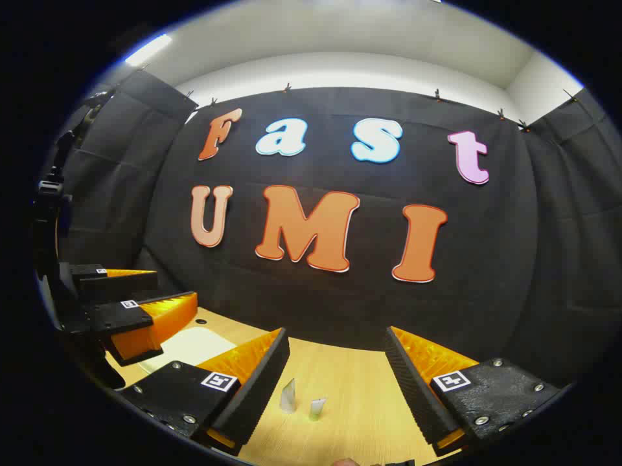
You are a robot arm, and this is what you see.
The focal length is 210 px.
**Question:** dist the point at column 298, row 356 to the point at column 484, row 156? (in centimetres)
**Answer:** 114.9 centimetres.

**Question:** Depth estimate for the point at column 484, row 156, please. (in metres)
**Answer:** 0.575 metres.

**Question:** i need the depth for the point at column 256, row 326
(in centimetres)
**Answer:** 79.9 centimetres.

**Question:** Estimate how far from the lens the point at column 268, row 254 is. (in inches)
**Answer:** 29.9 inches.

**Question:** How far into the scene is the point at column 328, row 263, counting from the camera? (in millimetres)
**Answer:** 698 millimetres.

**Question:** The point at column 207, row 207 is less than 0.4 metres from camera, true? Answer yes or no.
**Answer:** No.

